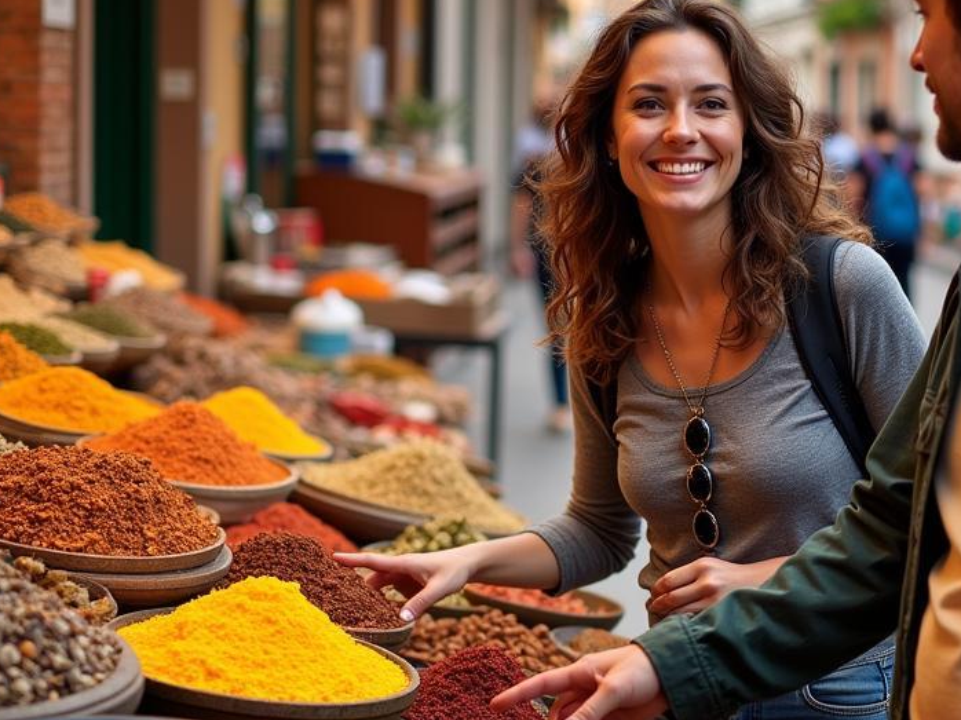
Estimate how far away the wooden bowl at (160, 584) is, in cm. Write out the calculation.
Edge pixels: (72, 578), (231, 552)
Physical size ~ 26.0 cm
Size in the image = sqrt((231 - 72)**2 + (578 - 552)**2) = 161 px
Focal length ~ 1930 px
Depth = focal length * physical size / size in the image = 1930 * 26.0 / 161 = 311.7 cm
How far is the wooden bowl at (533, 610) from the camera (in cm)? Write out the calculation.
Edge pixels: (467, 601), (624, 610)
Physical size ~ 35.0 cm
Size in the image = sqrt((624 - 467)**2 + (610 - 601)**2) = 157 px
Depth = focal length * physical size / size in the image = 1930 * 35.0 / 157 = 430.3 cm
